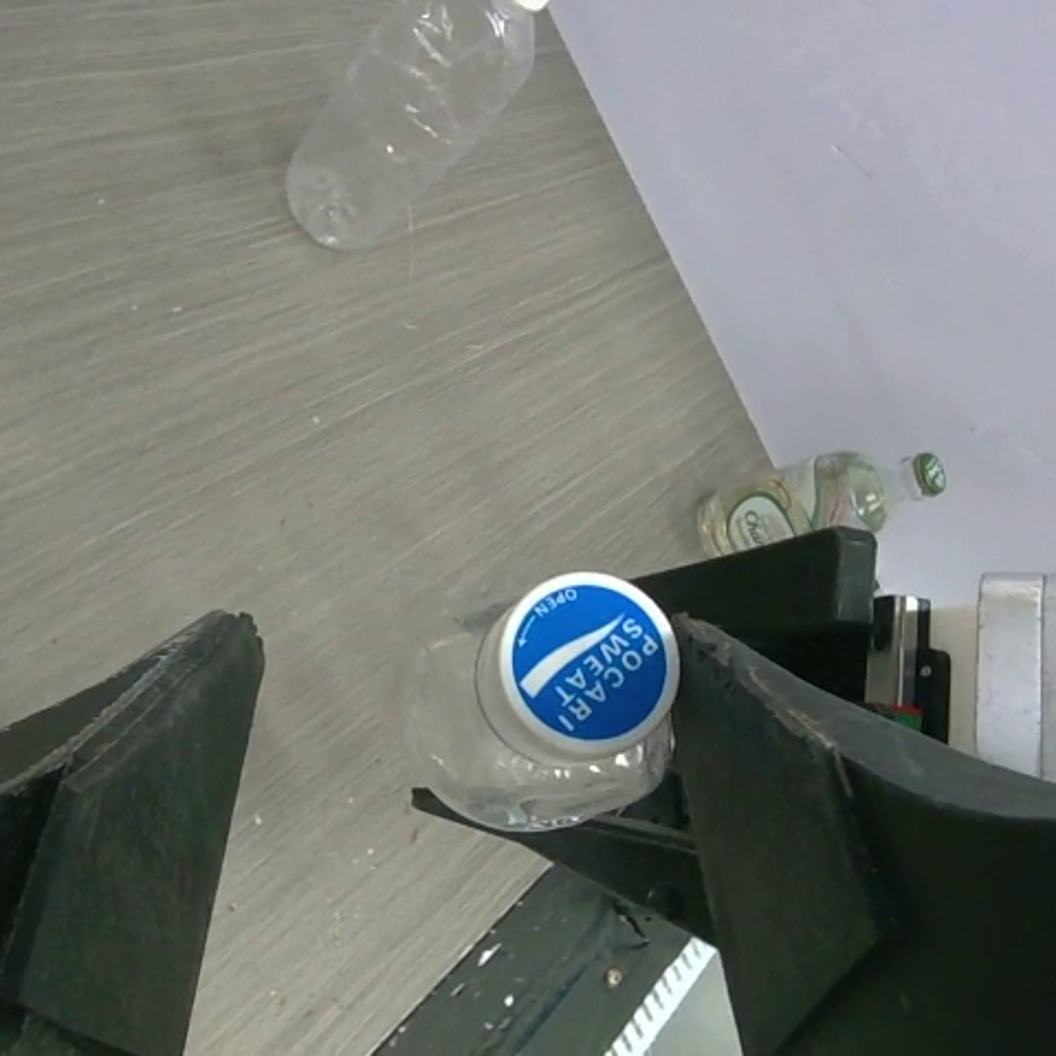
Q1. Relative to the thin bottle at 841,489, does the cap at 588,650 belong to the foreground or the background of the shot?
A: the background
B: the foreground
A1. B

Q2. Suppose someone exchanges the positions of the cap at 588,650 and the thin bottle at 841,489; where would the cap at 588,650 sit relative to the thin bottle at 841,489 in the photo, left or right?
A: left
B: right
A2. B

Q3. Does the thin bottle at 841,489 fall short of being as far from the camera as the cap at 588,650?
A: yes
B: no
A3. B

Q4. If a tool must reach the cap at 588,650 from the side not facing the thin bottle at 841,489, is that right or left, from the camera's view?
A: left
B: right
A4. A

